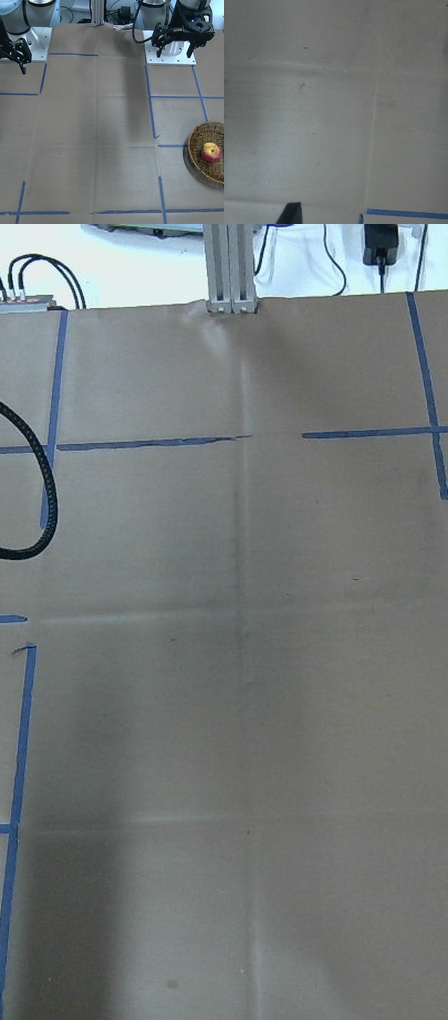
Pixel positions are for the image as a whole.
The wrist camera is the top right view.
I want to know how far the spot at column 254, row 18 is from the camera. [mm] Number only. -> 453
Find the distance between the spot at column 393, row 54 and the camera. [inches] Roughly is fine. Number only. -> 17
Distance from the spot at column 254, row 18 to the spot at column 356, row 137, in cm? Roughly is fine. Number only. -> 25
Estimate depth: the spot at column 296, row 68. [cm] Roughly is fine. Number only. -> 46
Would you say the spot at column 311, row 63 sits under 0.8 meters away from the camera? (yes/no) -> Yes.
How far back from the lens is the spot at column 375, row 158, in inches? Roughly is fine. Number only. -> 18
